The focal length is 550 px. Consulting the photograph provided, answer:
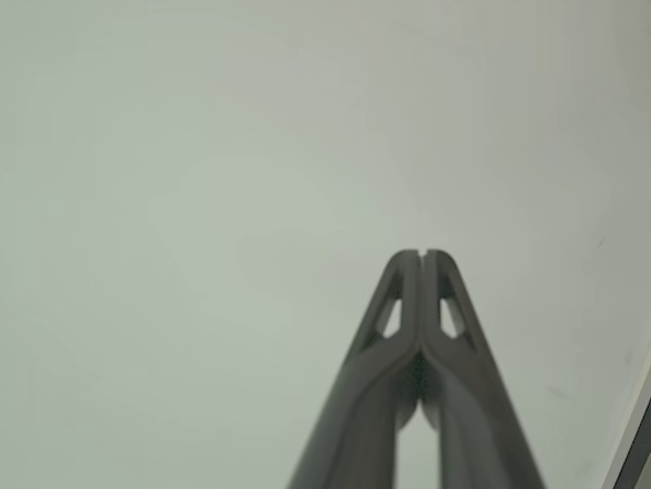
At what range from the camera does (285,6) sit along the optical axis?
581 mm

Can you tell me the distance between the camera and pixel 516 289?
0.724 m

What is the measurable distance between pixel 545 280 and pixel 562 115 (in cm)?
23.6

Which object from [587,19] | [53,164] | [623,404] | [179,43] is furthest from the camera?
[623,404]

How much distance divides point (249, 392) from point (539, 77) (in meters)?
0.621

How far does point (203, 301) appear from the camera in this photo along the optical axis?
2.590 ft

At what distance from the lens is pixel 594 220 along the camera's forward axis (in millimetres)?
660

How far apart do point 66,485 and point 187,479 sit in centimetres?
20.4

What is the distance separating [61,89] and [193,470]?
641 millimetres

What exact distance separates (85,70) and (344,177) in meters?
0.308

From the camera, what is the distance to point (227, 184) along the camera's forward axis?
2.282ft

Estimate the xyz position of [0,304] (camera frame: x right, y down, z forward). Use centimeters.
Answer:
(-44.1, 8.2, 82.5)

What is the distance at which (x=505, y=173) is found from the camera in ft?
2.105

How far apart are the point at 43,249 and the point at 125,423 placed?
31.7cm

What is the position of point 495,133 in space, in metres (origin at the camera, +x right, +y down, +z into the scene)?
(0.201, -0.133, 0.617)

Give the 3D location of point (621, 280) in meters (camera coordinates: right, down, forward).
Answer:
(0.414, 0.052, 0.700)

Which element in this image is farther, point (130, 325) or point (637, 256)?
point (130, 325)

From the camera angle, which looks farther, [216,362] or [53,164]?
[216,362]

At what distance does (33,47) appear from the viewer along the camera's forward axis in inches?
25.25

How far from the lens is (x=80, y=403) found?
906 millimetres

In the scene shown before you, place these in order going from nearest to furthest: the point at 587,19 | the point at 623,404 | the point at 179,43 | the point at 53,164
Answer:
the point at 587,19, the point at 179,43, the point at 53,164, the point at 623,404

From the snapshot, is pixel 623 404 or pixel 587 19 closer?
pixel 587 19

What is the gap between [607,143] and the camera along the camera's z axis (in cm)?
60.7
